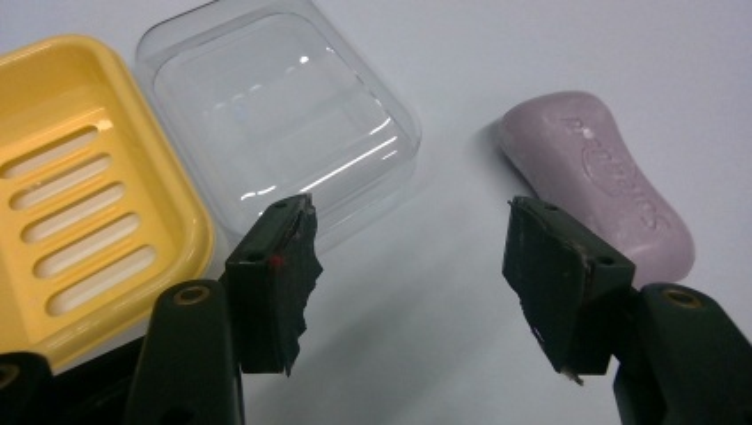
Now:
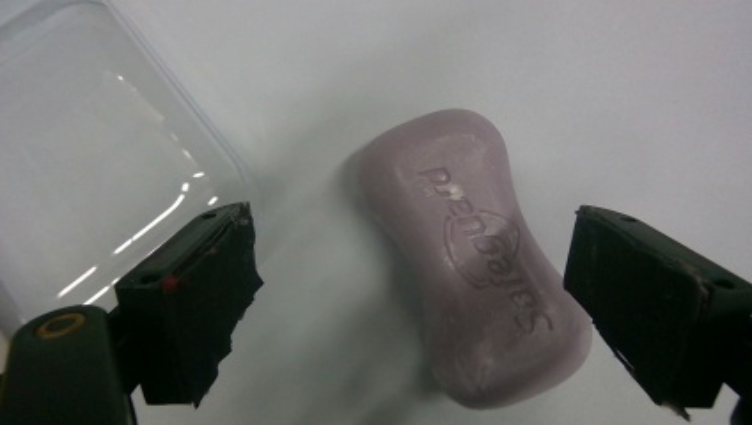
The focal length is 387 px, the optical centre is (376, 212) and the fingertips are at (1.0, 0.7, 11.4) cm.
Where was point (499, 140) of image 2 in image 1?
[610, 110]
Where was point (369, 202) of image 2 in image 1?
[516, 144]
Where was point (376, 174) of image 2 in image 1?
[525, 122]
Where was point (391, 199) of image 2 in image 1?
[538, 137]
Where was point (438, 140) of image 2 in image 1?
[572, 101]
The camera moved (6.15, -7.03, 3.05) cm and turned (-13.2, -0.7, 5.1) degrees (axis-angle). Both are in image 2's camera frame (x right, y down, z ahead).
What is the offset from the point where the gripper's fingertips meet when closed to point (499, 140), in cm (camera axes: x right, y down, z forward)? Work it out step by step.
Same point in image 1: (610, 110)
Lens distortion: small
With the camera's turn undone = (610, 110) rotated by (13.2, 0.7, -5.1) degrees = (626, -19)
Parallax in y = -19 − 140 = -159 px
Pixels from centre = -19 − 212 = -231 px
Depth = (focal length × move down − pixels from centre × move ahead) / parallax = (387 × (-7.03) − (-231) × 3.05) / (-159) = (-2720.61 − (-704.55)) / (-159) = -2016.06 / (-159) = 12.7 cm
Right of the camera = (x − centre x) × depth / focal length = (499 − 376) × 12.7 / 387 = 4.0 cm
Down from the camera = (y − centre y) × depth / focal length = (140 − 212) × 12.7 / 387 = -2.4 cm
Offset = (right, down, depth) − fingertips = (4.0, -2.4, 12.7) − (1.0, 0.7, 11.4) = (3.0, -3.1, 1.3) cm
Between the fingers? no
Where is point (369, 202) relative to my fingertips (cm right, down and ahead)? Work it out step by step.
Same point in image 1: (516, 144)
Lens distortion: small
With the camera's turn undone = (516, 144) rotated by (13.2, 0.7, -5.1) degrees = (521, 32)
Parallax in y = 32 − 202 = -170 px
Pixels from centre = 32 − 212 = -180 px
Depth = (focal length × move down − pixels from centre × move ahead) / parallax = (387 × (-7.03) − (-180) × 3.05) / (-170) = (-2720.61 − (-549)) / (-170) = -2171.61 / (-170) = 12.8 cm
Right of the camera = (x − centre x) × depth / focal length = (369 − 376) × 12.8 / 387 = -0.2 cm
Down from the camera = (y − centre y) × depth / focal length = (202 − 212) × 12.8 / 387 = -0.3 cm
Offset = (right, down, depth) − fingertips = (-0.2, -0.3, 12.8) − (1.0, 0.7, 11.4) = (-1.2, -1.0, 1.4) cm
Between the fingers? no
